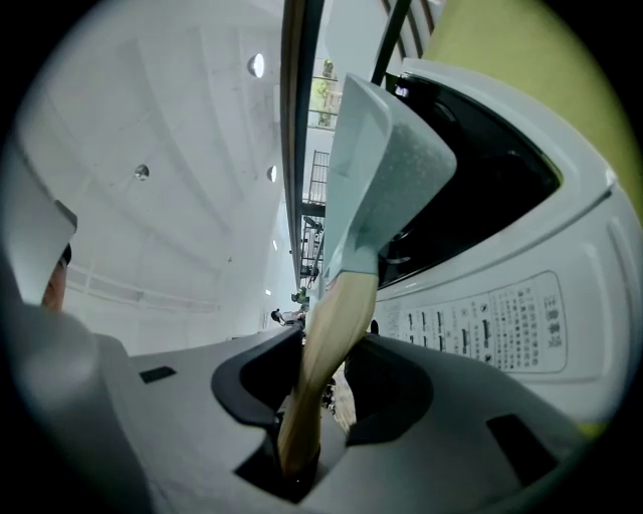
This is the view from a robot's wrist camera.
Measured from the camera, the surface at (329, 364) is 0.08 m away.
Measured from the camera, the surface at (191, 254) is 2.76 m away.
Measured from the camera, the surface at (372, 292) is 0.08 m away.
Measured from the camera, the surface at (250, 263) is 4.68 m away.
Measured from the camera, the surface at (222, 171) is 3.38 m away.
